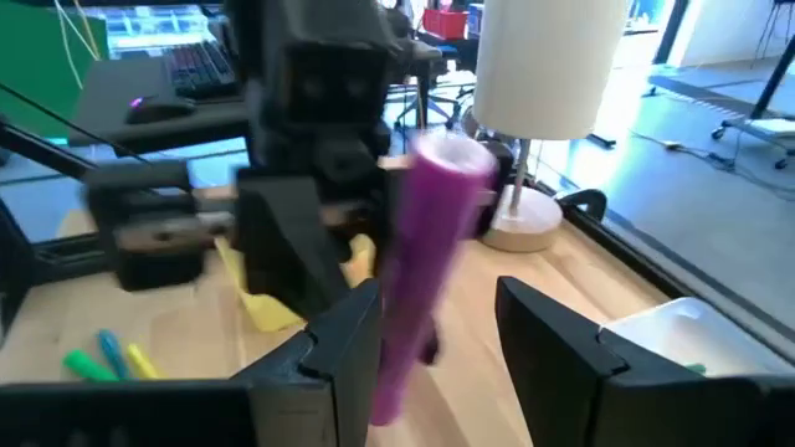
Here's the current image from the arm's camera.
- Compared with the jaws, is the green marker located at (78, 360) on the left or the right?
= left
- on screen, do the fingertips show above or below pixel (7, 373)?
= above
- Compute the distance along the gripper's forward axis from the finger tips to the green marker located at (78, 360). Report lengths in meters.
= 0.217
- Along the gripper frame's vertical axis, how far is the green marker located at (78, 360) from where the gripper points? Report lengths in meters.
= down 0.204
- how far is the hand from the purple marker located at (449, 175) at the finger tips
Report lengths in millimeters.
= 33
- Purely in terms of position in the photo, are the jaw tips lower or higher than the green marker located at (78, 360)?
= higher
